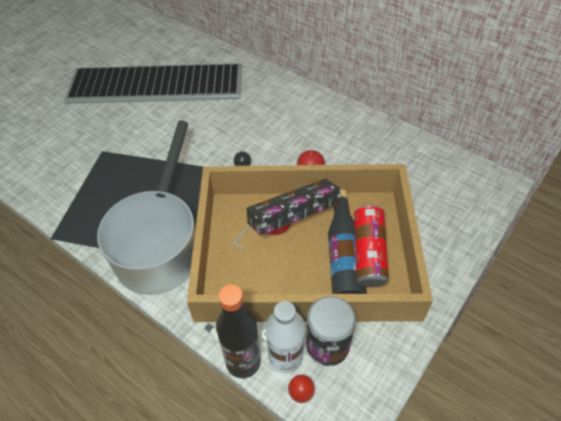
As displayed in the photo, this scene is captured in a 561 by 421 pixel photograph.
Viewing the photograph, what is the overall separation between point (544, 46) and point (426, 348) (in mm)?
555

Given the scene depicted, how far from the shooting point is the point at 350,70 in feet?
3.90

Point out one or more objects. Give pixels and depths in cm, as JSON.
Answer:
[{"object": "can", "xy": [371, 246], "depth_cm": 85.2}, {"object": "ball", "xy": [301, 388], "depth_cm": 78.3}, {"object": "keyboard", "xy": [155, 83], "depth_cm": 126.8}]

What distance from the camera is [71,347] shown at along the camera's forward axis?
1.74 meters

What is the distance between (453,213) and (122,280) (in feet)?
2.14

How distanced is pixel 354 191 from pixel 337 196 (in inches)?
4.54

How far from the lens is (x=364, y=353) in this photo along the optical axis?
0.86m

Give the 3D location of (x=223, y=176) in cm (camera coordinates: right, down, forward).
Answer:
(-11.5, -6.8, 102.2)

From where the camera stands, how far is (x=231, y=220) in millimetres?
1025

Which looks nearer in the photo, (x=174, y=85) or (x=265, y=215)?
(x=265, y=215)

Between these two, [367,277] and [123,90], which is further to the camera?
[123,90]

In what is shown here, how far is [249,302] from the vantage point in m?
0.83

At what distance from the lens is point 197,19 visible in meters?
1.41

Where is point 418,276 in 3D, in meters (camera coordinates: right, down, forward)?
(0.232, 0.112, 0.869)

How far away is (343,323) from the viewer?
2.535ft

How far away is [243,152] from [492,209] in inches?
20.56

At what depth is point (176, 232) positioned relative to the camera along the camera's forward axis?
100.8 centimetres

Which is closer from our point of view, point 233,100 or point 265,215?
point 265,215
